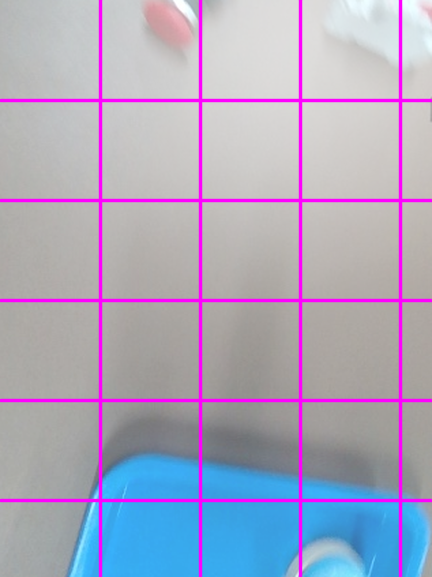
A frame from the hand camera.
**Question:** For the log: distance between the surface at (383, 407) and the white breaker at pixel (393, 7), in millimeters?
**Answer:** 298 mm

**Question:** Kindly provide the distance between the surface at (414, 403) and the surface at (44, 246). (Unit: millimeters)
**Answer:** 314 mm

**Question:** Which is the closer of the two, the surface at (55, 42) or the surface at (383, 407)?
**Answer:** the surface at (55, 42)

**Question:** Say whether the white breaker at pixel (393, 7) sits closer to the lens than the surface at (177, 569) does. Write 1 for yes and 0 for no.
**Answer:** 1

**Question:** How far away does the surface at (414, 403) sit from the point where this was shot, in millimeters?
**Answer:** 433 mm

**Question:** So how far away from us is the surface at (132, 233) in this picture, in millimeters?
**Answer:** 368 mm

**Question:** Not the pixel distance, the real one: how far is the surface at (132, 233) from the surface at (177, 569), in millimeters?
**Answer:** 249 mm

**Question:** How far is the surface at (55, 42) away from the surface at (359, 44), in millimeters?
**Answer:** 218 mm

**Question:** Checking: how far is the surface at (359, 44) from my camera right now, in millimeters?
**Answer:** 378 mm

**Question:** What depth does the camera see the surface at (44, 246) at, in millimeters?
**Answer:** 358 mm

